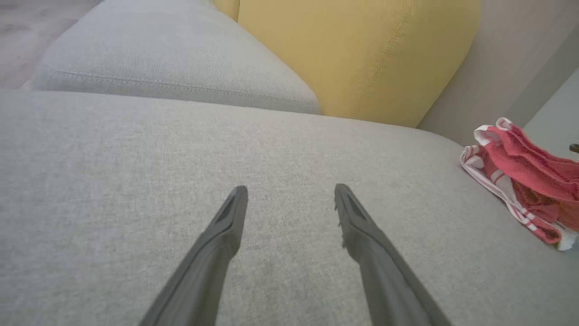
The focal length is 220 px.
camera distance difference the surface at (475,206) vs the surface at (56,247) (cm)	16
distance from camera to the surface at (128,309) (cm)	9
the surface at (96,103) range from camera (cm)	21
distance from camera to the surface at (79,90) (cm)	32
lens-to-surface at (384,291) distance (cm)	6
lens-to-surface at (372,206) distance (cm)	19
